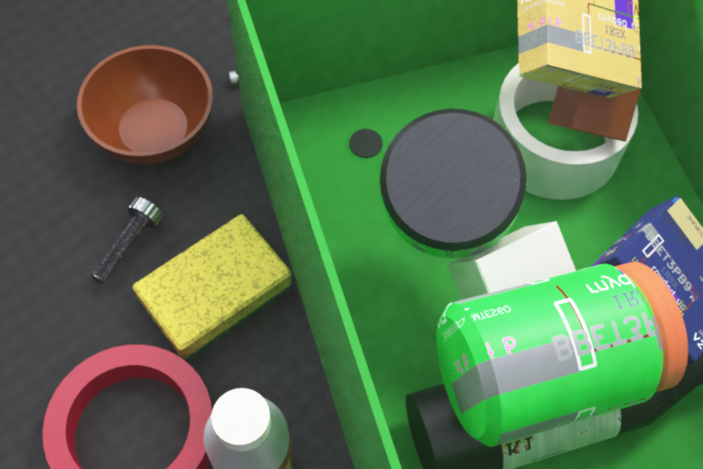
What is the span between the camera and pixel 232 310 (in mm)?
630

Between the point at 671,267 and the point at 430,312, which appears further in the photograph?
the point at 430,312

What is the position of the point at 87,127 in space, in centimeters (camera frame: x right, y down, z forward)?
(-18.4, -7.5, 67.6)

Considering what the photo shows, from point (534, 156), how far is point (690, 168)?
5.05 inches

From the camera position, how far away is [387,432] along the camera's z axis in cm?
44.6

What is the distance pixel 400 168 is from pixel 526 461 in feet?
0.619

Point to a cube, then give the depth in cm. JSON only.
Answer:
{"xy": [594, 112], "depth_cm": 63.7}

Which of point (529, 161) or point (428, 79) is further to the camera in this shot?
point (428, 79)

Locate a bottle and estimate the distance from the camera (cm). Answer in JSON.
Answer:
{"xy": [247, 433], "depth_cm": 49.9}

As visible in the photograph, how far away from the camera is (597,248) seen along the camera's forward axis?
26.78 inches

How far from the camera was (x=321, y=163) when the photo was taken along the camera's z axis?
0.708 metres

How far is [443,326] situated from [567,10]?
0.211 m

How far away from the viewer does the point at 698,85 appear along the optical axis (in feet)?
2.170

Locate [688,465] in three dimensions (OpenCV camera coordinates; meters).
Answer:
(0.212, 0.145, 0.610)

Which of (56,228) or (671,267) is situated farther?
(56,228)

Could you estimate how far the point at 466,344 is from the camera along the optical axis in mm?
490

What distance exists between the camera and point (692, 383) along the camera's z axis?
0.593 metres

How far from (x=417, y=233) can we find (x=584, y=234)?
0.596ft

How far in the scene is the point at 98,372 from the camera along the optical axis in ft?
1.999
